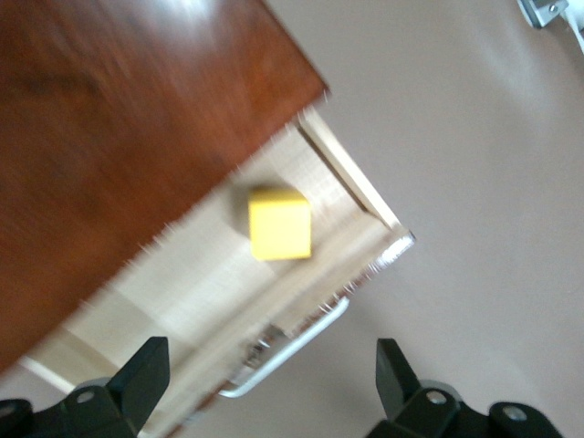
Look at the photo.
The axial distance from the jaws to the yellow block seen at (278, 212) is 5in.
From the hand camera's perspective, the yellow block seen at (278, 212) is offset from the gripper centerline by 2in up.
